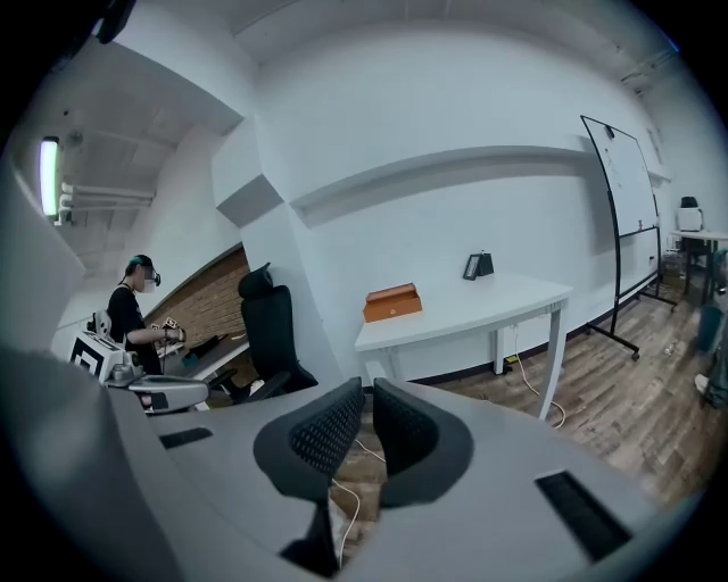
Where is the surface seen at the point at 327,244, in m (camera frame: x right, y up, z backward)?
(-0.285, 0.344, -1.226)

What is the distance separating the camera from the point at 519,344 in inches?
45.22

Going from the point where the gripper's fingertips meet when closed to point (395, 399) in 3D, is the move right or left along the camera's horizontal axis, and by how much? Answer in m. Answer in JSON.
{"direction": "right", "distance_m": 0.022}

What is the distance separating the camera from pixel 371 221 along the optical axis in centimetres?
114.6

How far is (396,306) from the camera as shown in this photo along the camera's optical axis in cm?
76.9

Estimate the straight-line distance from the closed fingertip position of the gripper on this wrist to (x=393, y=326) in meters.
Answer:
0.595

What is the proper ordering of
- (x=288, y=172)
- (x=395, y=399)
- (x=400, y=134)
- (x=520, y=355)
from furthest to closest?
1. (x=520, y=355)
2. (x=288, y=172)
3. (x=400, y=134)
4. (x=395, y=399)

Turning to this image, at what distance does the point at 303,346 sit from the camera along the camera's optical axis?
1.189 metres

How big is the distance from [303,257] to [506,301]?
1120 mm

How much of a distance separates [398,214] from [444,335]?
0.882 meters

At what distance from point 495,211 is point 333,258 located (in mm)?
1229

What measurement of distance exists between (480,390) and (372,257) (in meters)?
1.405

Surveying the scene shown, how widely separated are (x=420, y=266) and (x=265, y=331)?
3.689ft

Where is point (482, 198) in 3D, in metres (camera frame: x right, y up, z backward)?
(0.828, 0.662, -0.994)

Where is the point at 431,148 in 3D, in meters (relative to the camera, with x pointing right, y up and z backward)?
(0.404, 0.882, -0.839)

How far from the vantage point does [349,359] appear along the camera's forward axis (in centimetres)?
138.5

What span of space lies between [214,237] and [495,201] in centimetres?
231.0

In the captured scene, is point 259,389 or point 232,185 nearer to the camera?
point 259,389

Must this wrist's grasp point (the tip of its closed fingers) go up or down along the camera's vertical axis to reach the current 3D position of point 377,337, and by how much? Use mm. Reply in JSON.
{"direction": "down", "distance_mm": 116}

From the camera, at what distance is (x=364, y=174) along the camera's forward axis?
0.971m

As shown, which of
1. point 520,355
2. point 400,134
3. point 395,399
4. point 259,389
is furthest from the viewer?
point 520,355

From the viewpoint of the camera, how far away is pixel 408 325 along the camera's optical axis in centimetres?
64.6

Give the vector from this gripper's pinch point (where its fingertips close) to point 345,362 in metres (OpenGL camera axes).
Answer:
(-0.168, -0.544, -1.287)

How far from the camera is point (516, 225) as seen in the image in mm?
984

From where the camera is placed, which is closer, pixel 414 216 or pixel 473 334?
pixel 473 334

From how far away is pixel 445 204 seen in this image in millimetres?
1048

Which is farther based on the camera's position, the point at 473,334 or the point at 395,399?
the point at 473,334
